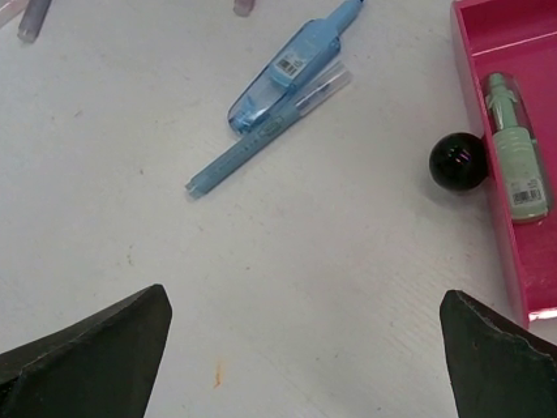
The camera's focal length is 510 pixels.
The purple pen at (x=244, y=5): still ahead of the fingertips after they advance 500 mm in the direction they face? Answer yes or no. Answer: no
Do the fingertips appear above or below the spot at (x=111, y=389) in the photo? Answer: above
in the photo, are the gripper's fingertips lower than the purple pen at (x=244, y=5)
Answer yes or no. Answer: yes
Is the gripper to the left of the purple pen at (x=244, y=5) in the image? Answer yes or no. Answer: no
